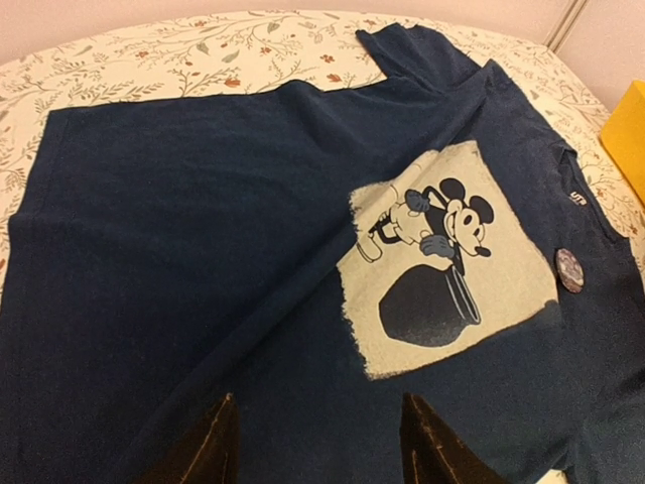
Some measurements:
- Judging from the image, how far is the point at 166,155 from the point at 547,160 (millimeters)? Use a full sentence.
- The segment joining the point at 166,155 and the point at 547,160 has a length of 397 mm.
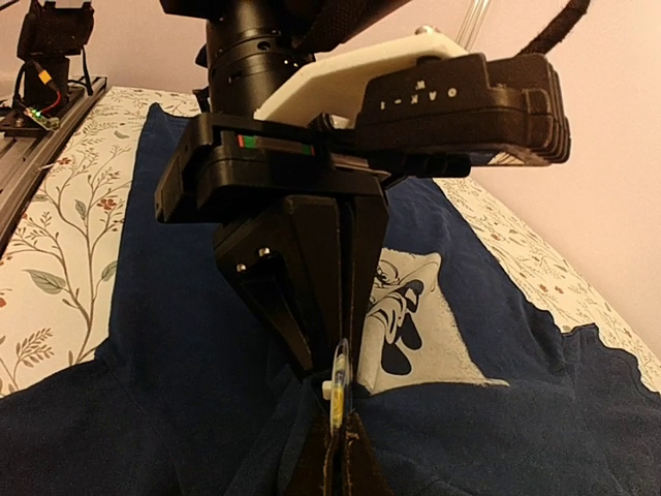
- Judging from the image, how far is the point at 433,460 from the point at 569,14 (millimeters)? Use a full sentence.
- The segment joining the point at 433,460 and the point at 569,14 has a length of 196 mm.
